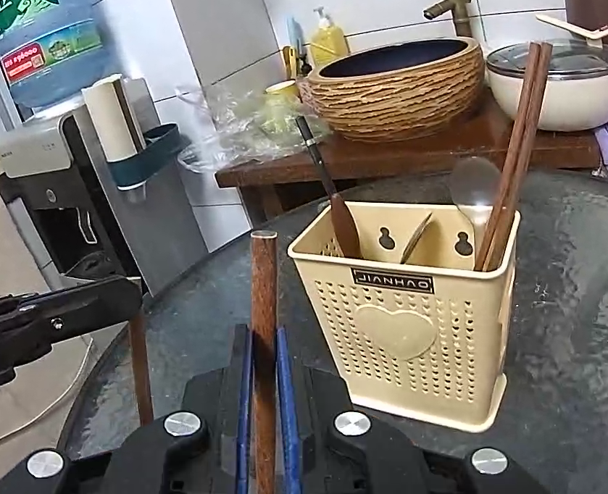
The surface at (3, 217) lies at roughly 96.8 cm from the camera.
Behind the surface at (412, 282), at a greater camera distance, sits the surface at (122, 44), by 69.2 cm.
From where the picture was taken, the surface at (390, 421) is about 33.7 cm away.
The surface at (439, 20) is at a depth of 101.2 cm.
The camera's distance to the surface at (98, 240) comes out to 96.0 cm.
